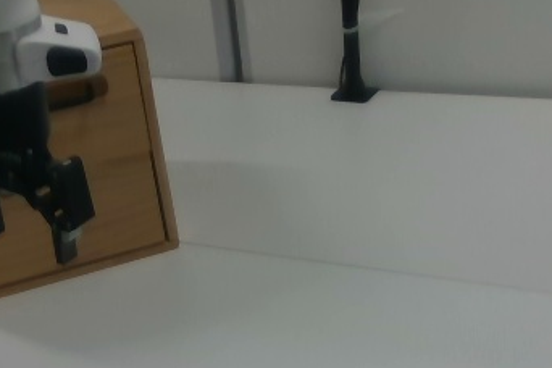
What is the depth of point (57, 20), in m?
0.816
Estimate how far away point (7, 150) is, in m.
0.815
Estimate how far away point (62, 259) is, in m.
0.878
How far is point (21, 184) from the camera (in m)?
0.844
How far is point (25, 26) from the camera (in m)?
0.766
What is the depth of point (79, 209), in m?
0.856
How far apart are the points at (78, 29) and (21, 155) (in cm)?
11.6
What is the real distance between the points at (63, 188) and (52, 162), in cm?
2.6
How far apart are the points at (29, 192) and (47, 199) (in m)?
0.017
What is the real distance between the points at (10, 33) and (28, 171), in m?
0.126
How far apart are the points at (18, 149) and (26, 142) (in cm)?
0.9
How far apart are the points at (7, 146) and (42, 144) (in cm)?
3.2
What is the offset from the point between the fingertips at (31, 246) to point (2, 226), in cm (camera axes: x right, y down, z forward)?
-3.2, -2.0, 2.3
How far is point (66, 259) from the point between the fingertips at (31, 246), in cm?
5.3
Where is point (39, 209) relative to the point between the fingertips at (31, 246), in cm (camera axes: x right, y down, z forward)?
1.9, -2.9, -6.3
